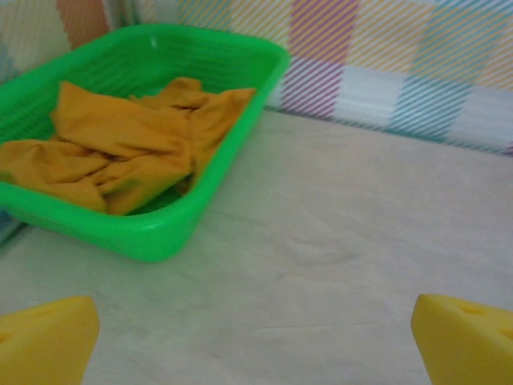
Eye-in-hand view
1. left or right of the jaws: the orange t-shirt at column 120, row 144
left
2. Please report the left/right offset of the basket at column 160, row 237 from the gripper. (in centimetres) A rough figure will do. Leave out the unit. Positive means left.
7
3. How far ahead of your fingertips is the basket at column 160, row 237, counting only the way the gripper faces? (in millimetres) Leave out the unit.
138
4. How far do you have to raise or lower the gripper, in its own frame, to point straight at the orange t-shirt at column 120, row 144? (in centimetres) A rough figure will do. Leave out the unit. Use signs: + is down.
3
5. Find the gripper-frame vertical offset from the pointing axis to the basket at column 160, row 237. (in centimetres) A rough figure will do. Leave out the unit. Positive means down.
7
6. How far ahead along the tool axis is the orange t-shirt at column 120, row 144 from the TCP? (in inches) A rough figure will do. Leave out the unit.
10
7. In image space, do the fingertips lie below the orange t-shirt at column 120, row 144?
yes
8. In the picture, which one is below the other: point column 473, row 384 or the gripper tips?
point column 473, row 384
